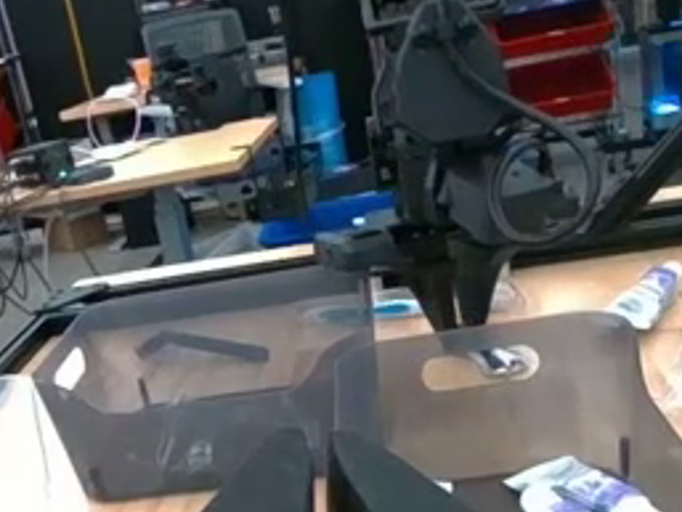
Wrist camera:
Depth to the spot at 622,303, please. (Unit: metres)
0.60m.
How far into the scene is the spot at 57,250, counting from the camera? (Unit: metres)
3.57m.
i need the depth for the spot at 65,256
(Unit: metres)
3.57m.
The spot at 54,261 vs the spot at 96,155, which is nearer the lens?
The spot at 96,155.
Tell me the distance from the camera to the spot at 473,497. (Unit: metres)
0.43m.
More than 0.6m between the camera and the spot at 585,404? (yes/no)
No.
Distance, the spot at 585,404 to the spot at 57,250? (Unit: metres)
3.41m.
